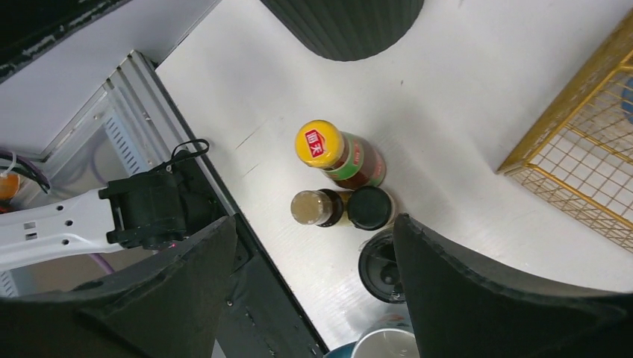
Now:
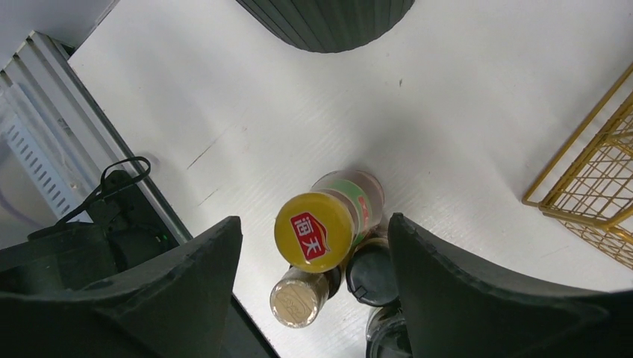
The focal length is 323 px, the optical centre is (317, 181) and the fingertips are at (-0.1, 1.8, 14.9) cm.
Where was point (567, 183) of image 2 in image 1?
[532, 158]
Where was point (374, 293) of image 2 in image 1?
[367, 219]
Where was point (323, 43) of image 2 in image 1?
[343, 53]
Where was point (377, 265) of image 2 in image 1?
[370, 198]
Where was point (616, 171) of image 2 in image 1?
[572, 149]
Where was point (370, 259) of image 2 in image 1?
[365, 194]
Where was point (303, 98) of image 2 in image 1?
[326, 95]
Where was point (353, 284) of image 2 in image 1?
[351, 213]
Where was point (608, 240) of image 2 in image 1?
[571, 203]
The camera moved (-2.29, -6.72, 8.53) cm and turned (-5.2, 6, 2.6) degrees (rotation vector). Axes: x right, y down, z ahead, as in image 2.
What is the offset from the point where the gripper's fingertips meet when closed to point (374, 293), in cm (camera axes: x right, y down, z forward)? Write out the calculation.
In image 1: (367, 219)
Lens distortion: small
Corrected for the turn = (367, 219) rotated by (5.2, -6, -2.6) degrees = (334, 188)
Parallax in y = 188 - 293 = -105 px
Pixels from centre = 188 - 181 = 7 px
Depth = (focal length × move down - pixels from centre × move ahead) / parallax = (323 × (-6.72) - 7 × 8.53) / (-105) = (-2170.56 - 59.71) / (-105) = -2230.27 / (-105) = 21.2 cm
Right of the camera = (x - centre x) × depth / focal length = (374 - 317) × 21.2 / 323 = 3.7 cm
Down from the camera = (y - centre y) × depth / focal length = (293 - 181) × 21.2 / 323 = 7.4 cm
From the fingertips = (right, down, depth) - fingertips = (3.7, 7.4, 21.2) - (-0.1, 1.8, 14.9) = (3.8, 5.6, 6.3) cm
Between the fingers? no
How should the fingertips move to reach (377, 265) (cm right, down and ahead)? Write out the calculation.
In image 1: (370, 198)
Lens distortion: small
Corrected for the turn = (370, 198) rotated by (5.2, -6, -2.6) degrees = (336, 167)
Parallax in y = 167 - 265 = -98 px
Pixels from centre = 167 - 181 = -14 px
Depth = (focal length × move down - pixels from centre × move ahead) / parallax = (323 × (-6.72) - (-14) × 8.53) / (-98) = (-2170.56 - (-119.42)) / (-98) = -2051.14 / (-98) = 20.9 cm
Right of the camera = (x - centre x) × depth / focal length = (377 - 317) × 20.9 / 323 = 3.9 cm
Down from the camera = (y - centre y) × depth / focal length = (265 - 181) × 20.9 / 323 = 5.4 cm
From the fingertips = (right, down, depth) - fingertips = (3.9, 5.4, 20.9) - (-0.1, 1.8, 14.9) = (4.0, 3.6, 6.0) cm
Between the fingers? no
